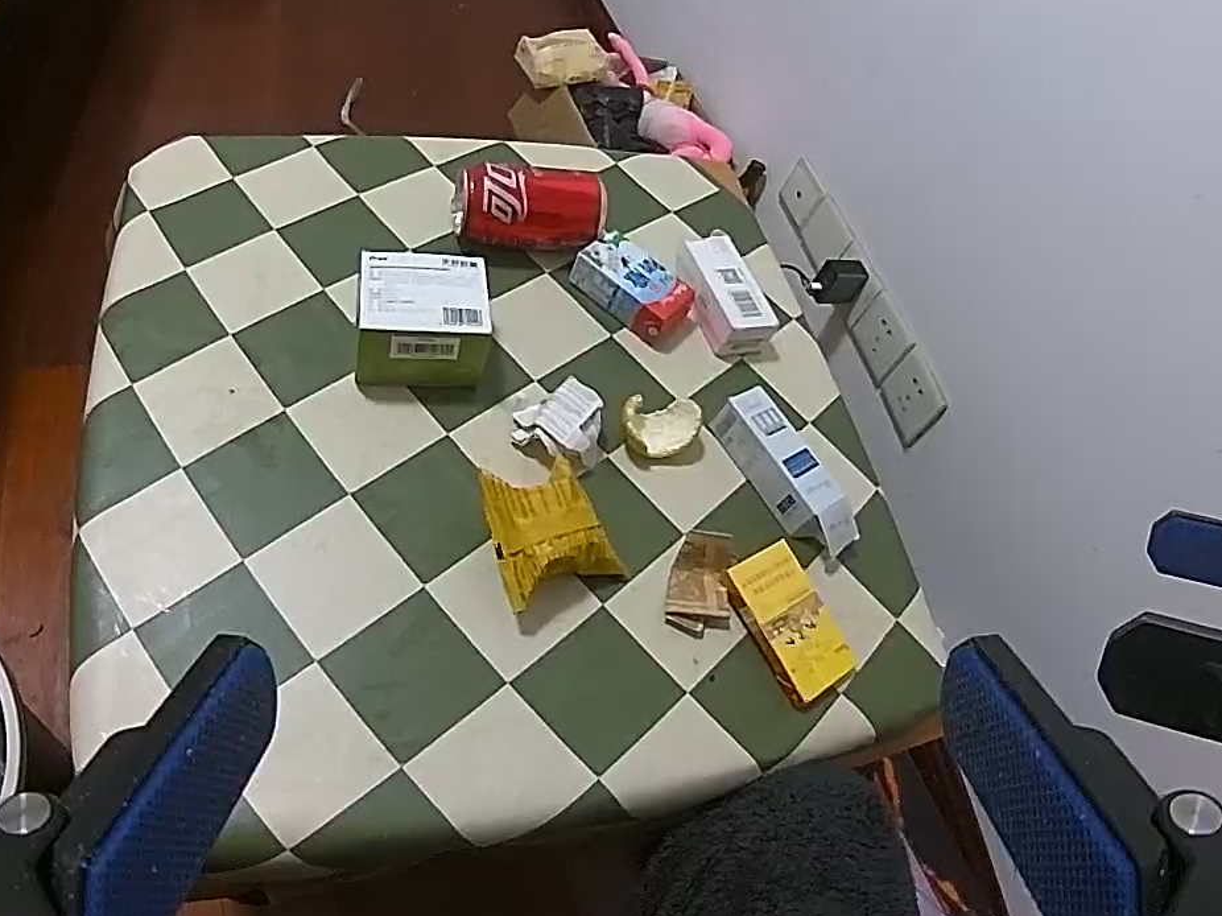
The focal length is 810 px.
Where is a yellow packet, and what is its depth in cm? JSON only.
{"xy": [791, 624], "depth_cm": 49.1}
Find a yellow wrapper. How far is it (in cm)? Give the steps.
Pixel: (549, 545)
Edge pixels: (493, 544), (593, 506)
Apparent size = √((593 − 493)² + (544 − 506)²) = 107 px
Real size ≈ 6.1 cm
Distance = focal length × real size / apparent size = 810 × 6.1 / 107 = 46.2 cm
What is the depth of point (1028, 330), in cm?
78.0
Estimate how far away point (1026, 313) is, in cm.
78.2
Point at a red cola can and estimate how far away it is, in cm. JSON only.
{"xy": [533, 205], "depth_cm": 59.6}
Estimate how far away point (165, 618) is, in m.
0.394
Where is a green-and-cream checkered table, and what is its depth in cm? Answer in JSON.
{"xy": [283, 420], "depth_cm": 49.0}
